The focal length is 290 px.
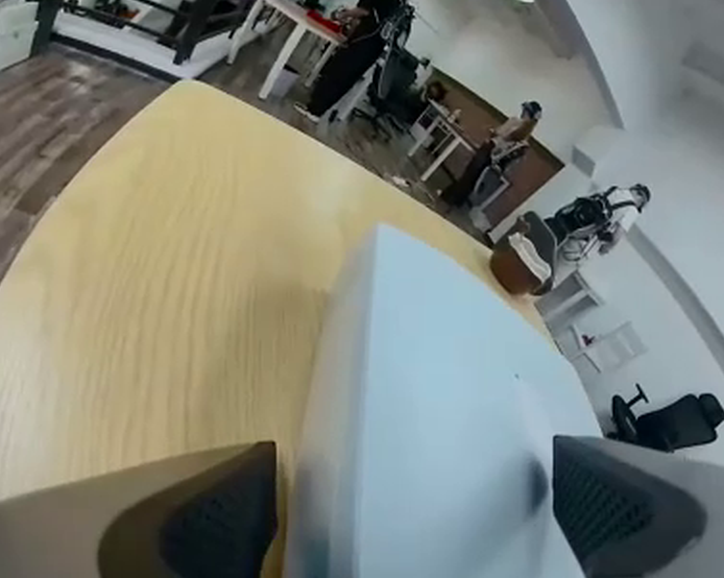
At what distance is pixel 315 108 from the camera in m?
2.566

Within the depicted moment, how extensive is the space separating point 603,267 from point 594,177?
1.142 m

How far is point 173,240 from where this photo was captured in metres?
0.157

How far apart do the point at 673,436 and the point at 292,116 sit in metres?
4.356

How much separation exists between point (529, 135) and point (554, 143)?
866mm

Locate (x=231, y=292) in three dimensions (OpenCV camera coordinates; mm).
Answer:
(-73, 2, 161)

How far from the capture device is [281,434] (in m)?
0.130

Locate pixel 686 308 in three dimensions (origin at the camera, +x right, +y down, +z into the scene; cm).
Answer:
(297.3, 14.1, 166.5)

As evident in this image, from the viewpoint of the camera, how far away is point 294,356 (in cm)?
16.0

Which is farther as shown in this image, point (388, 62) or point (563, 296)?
point (563, 296)

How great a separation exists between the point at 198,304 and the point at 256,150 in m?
0.172

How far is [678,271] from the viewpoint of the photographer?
1739 mm

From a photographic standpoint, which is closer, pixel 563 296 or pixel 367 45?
pixel 367 45

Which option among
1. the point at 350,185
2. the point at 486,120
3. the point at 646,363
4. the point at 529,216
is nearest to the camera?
the point at 350,185

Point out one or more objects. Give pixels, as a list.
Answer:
- folder (446,394)

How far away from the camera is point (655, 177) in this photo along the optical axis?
200.7 cm

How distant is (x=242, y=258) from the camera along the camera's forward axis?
17.9 centimetres

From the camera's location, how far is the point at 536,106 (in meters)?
2.741
